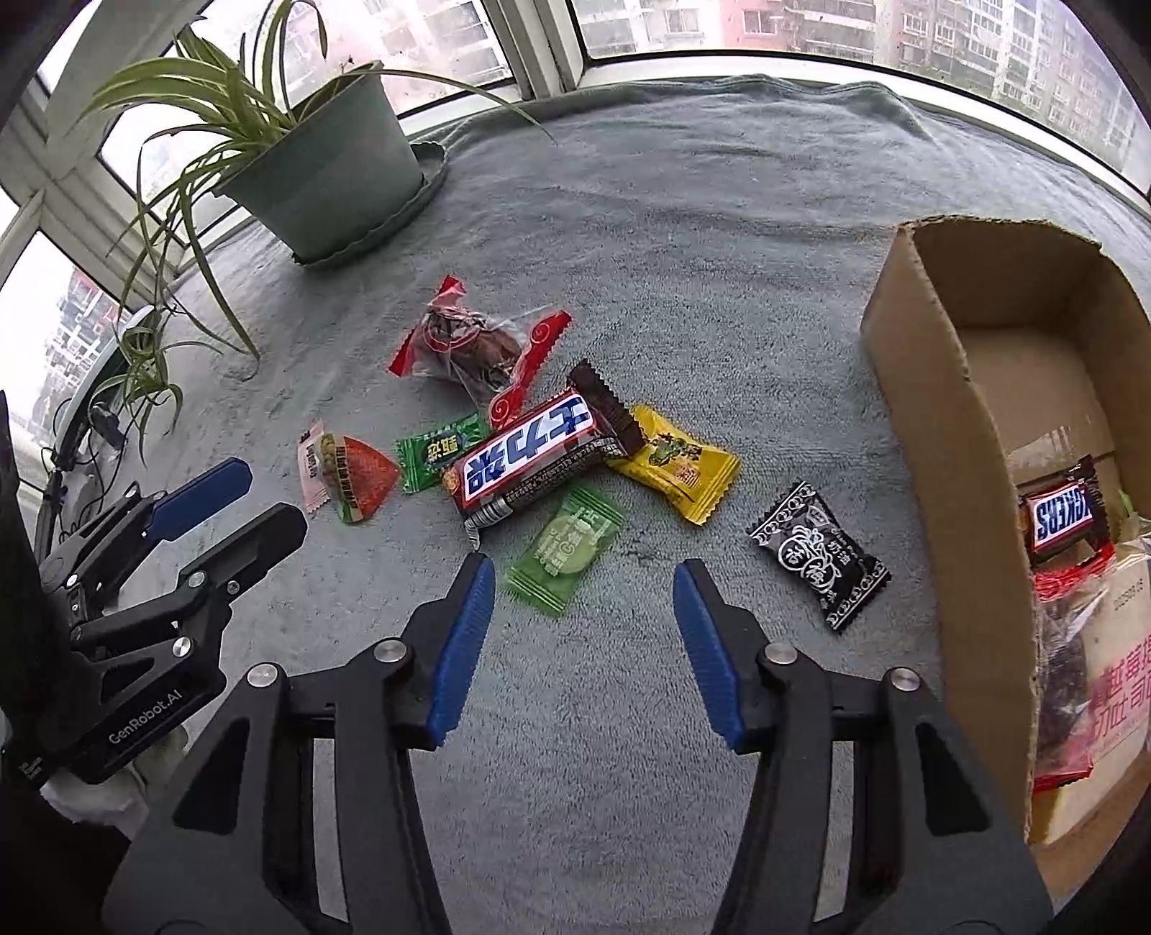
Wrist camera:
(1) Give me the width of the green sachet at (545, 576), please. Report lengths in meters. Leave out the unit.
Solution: 0.021
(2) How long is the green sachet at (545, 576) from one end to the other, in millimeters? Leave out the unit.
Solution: 48
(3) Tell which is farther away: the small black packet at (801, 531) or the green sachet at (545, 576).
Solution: green sachet
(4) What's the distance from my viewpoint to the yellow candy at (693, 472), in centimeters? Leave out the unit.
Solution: 15.0
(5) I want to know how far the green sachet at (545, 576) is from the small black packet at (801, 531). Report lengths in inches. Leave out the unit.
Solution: 3.6
